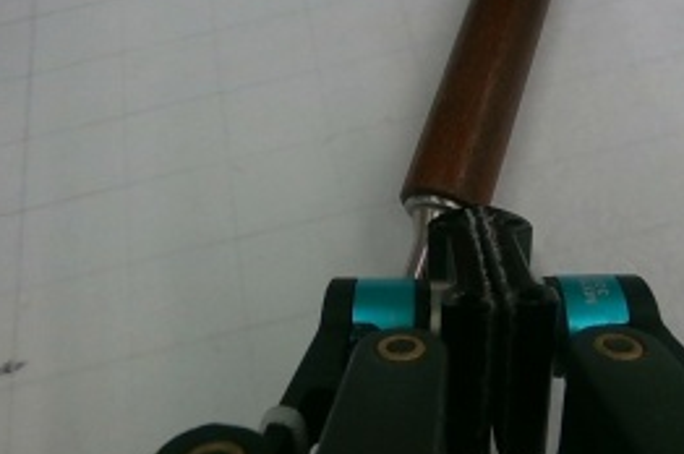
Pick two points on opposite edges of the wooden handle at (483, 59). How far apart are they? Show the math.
Real span ≈ 1.4 cm
Edges: (452, 50), (527, 73)
Span in pixels = √((527 − 452)² + (73 − 50)²) = 78 px
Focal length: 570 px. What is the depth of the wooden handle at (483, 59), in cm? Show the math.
Distance = focal length × real span ÷ span in pixels = 570 × 1.4 ÷ 78 = 10.2 cm
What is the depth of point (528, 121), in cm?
12.7
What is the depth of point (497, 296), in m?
0.077
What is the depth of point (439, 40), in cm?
13.8
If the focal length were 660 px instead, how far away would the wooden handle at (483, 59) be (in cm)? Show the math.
Distance = focal length × real span ÷ span in pixels = 660 × 1.4 ÷ 78 = 11.8 cm
